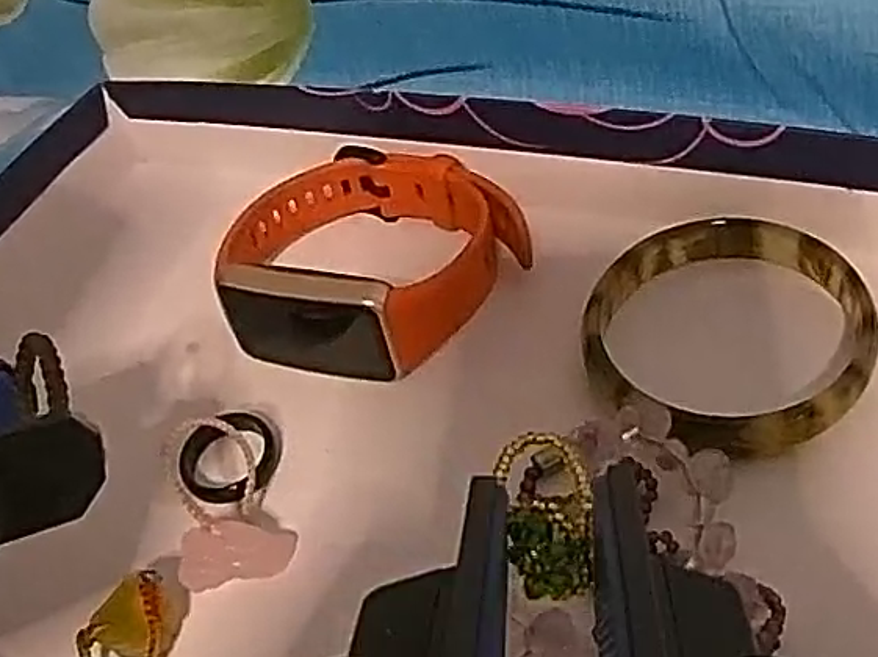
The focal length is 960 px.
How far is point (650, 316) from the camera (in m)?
0.207
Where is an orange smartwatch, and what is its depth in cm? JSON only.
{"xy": [305, 319], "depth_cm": 19.9}
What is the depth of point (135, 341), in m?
0.227
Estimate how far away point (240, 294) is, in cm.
20.1
